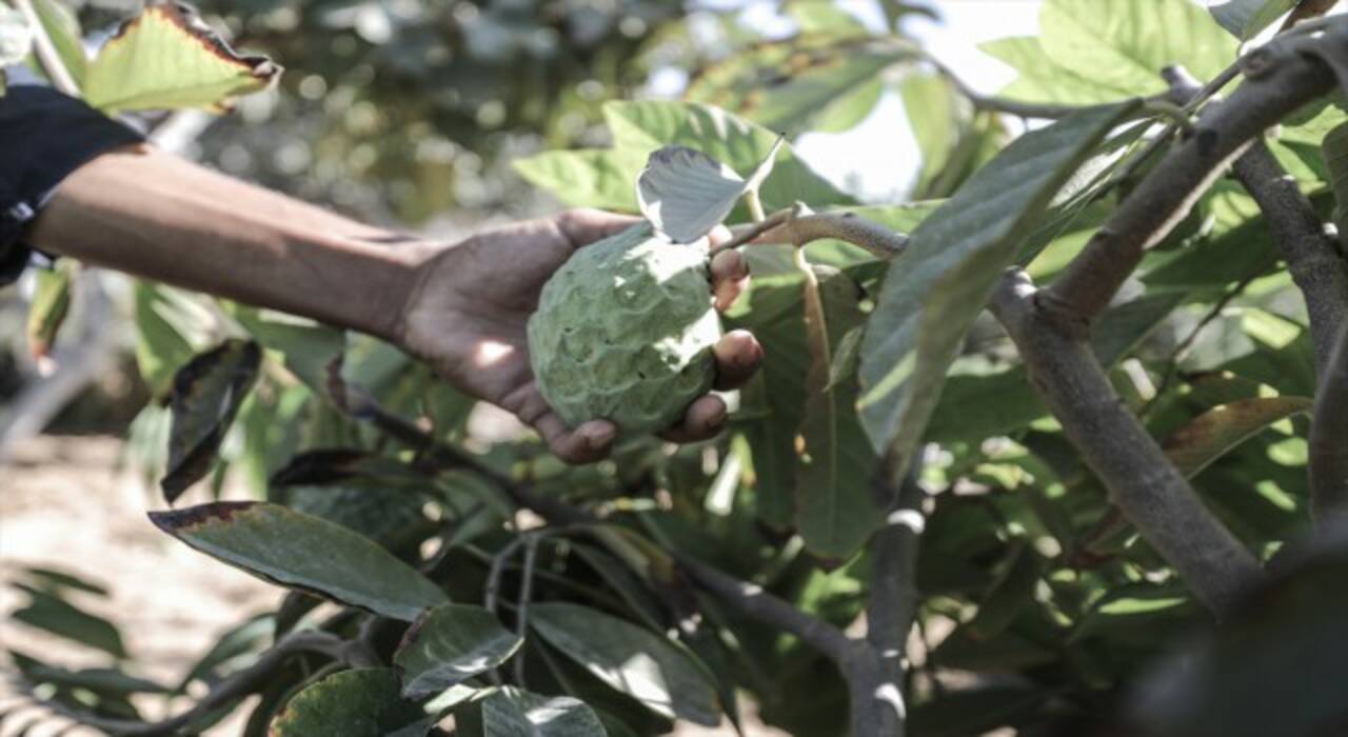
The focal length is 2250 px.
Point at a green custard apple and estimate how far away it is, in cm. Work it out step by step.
Pixel: (626, 332)
Edges: (574, 426), (672, 242)
Size in the image = sqrt((672 - 574)^2 + (426 - 242)^2) = 208 px
True size ≈ 10.5 cm
Distance = focal length * true size / size in the image = 2250 * 10.5 / 208 = 113.6 cm
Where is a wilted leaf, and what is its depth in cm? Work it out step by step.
Pixel: (962, 273)
Edges: (865, 423), (1093, 108)
Size in the image = sqrt((1093 - 865)^2 + (423 - 108)^2) = 389 px
True size ≈ 15.4 cm
Distance = focal length * true size / size in the image = 2250 * 15.4 / 389 = 89.1 cm
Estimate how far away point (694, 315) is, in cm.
113.8
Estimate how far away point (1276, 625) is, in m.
0.669
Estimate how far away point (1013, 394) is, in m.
1.251
